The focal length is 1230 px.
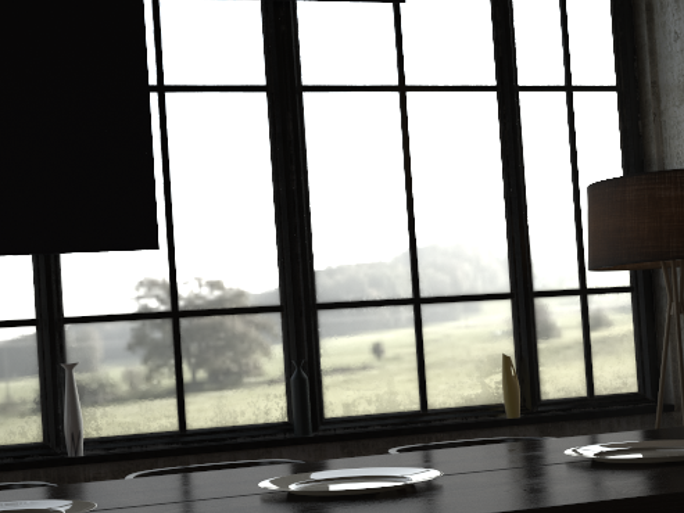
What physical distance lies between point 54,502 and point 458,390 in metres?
2.96

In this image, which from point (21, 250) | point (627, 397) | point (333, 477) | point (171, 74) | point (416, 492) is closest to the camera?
point (416, 492)

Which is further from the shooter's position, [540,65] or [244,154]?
[540,65]

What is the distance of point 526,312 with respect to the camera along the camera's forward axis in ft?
20.1

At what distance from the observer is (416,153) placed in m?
6.03

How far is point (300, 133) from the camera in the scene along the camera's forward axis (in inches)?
229

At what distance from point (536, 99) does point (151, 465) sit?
8.71 ft

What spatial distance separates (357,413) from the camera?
5.81 metres

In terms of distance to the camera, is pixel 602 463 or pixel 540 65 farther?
pixel 540 65

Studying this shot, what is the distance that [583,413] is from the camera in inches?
238

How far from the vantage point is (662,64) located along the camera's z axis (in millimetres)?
6351

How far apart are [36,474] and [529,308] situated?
2.51m

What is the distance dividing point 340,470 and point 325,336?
2078 mm

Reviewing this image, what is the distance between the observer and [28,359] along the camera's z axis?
17.5 ft

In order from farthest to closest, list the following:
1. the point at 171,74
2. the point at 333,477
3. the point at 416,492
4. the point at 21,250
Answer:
the point at 171,74, the point at 21,250, the point at 333,477, the point at 416,492

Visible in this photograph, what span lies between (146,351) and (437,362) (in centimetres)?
143

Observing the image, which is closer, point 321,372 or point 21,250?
point 21,250

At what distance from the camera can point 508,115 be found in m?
6.19

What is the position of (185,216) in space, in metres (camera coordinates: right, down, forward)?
(-0.72, -0.18, 5.63)

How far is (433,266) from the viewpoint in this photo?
6010 mm

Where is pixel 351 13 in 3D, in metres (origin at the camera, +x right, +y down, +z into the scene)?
(0.04, -1.17, 5.99)

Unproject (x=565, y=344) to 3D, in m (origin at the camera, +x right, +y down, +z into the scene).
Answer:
(1.12, 0.44, 6.21)

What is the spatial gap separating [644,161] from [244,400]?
8.06 ft
